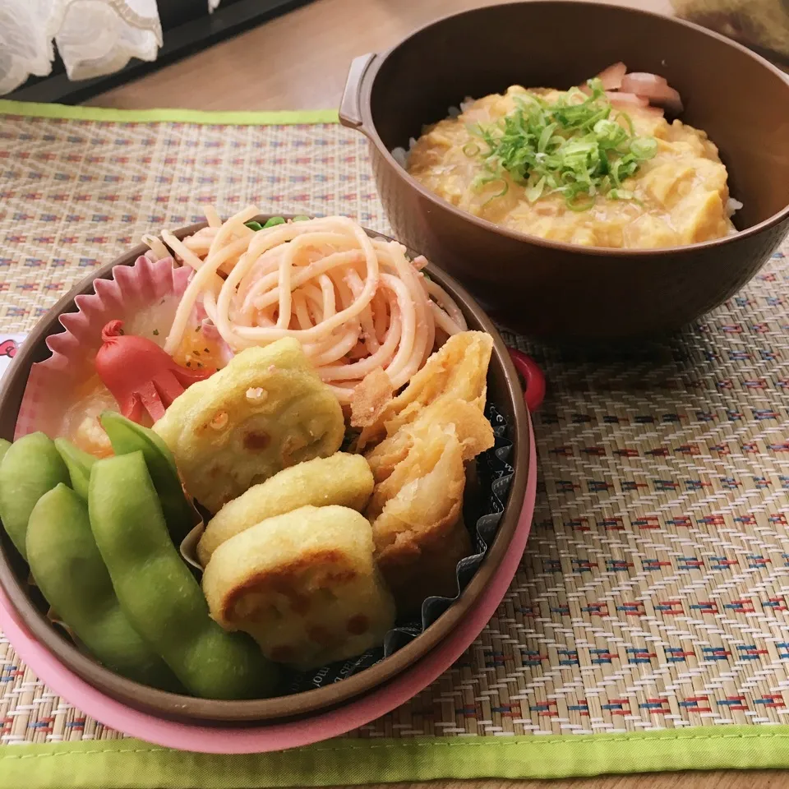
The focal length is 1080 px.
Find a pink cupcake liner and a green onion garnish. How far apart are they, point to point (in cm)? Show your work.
Pink cupcake liner: pixel (86, 338), depth ≈ 24.8 cm
Green onion garnish: pixel (563, 148), depth ≈ 28.3 cm
Gap across the image ≈ 12.6 cm
Depth gap = 28.3 − 24.8 = 3.5 cm
Straight-line distance = √(gap across the image² + depth gap²) = √(12.6² + 3.5²) = 13.1 cm
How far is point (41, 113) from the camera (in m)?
0.348
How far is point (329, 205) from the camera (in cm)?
32.9
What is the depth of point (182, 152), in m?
0.345
